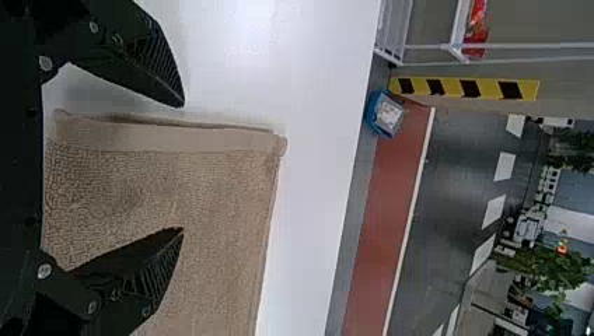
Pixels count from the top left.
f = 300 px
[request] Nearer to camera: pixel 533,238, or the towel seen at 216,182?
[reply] The closer one is the towel seen at 216,182.
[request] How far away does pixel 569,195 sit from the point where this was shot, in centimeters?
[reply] 1047.5 centimeters from the camera.
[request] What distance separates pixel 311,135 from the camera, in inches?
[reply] Pixel 311,135 sits about 12.2 inches away.
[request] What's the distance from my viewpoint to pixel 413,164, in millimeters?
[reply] I'd say 2675 millimeters.
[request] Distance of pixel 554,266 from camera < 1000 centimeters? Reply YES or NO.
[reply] YES.
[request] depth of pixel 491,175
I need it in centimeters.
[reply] Roughly 508.0 centimeters from the viewpoint.
